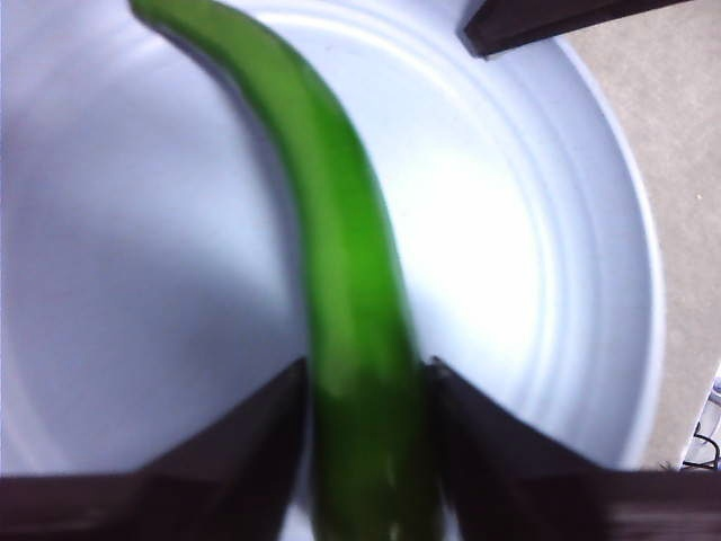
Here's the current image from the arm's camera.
Lining my fingers up with the pepper seen at (348,282) takes a sideways move of 0.5 cm left.
To bring the jaws onto the pepper seen at (348,282) vertically in the wrist view, the gripper should travel 2.6 cm up.
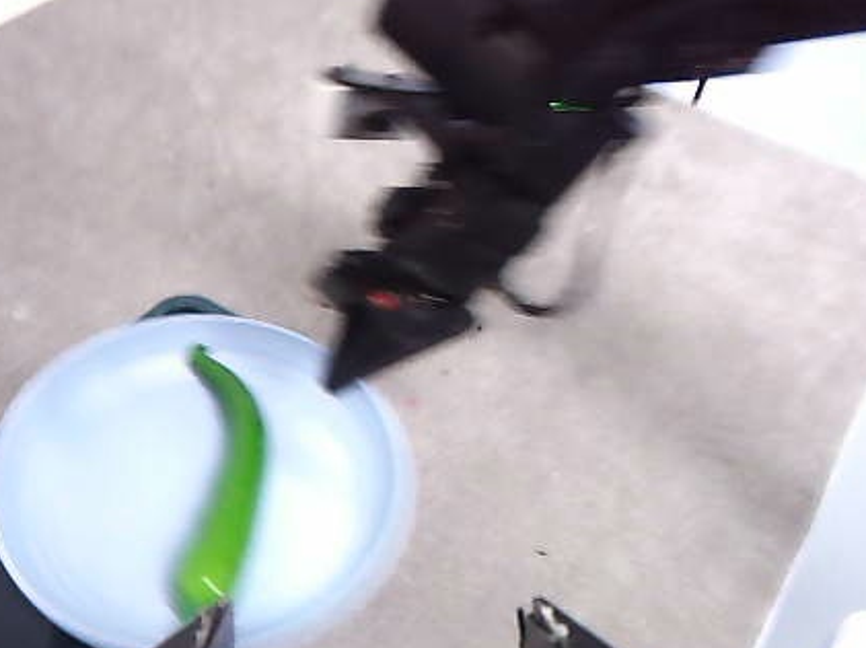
Lining my fingers up with the plate seen at (99,484) takes a sideways move of 14.0 cm left.
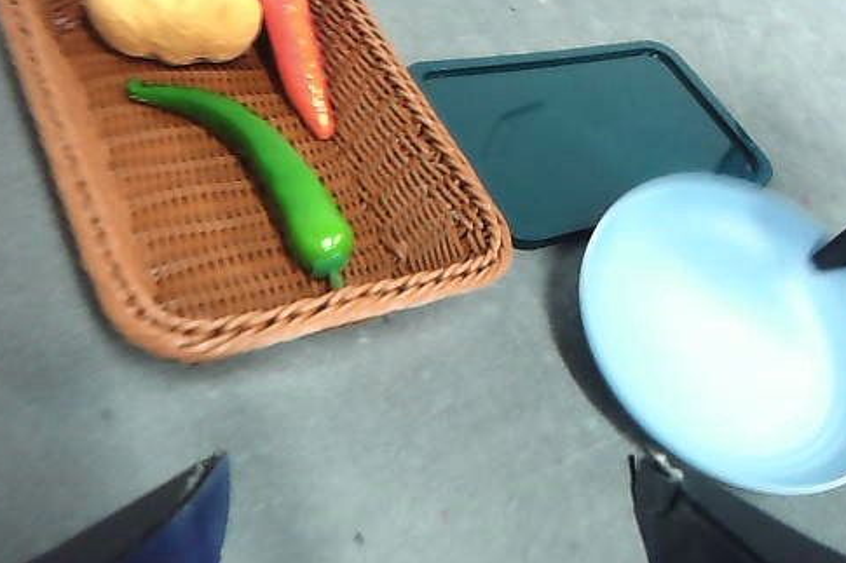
Lining my fingers up with the pepper seen at (262,162) takes a sideways move of 8.9 cm left.
